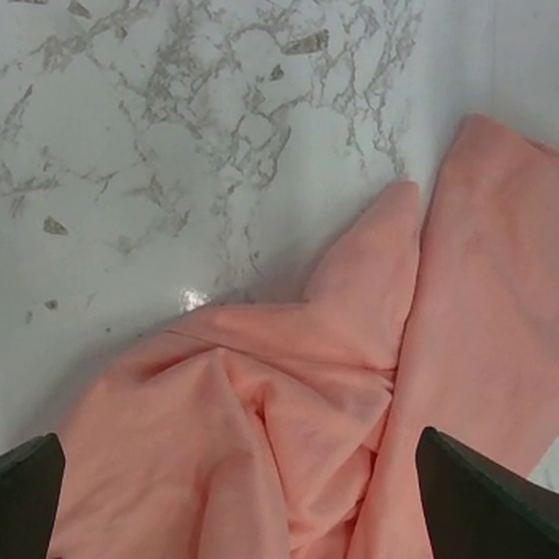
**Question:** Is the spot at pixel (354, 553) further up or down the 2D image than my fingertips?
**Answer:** down

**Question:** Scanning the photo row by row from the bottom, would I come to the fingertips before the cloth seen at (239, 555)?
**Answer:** no

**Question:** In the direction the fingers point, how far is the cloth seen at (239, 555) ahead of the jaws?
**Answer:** ~1.5 inches

